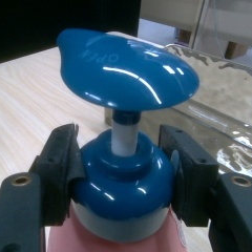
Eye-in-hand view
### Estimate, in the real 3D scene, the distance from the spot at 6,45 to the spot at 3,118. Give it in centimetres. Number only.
73.8

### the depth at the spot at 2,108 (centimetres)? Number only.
34.0

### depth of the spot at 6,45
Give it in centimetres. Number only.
90.1

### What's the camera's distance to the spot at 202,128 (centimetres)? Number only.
21.4

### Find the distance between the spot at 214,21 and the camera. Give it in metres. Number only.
1.582

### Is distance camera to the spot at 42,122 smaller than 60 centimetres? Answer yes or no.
Yes.

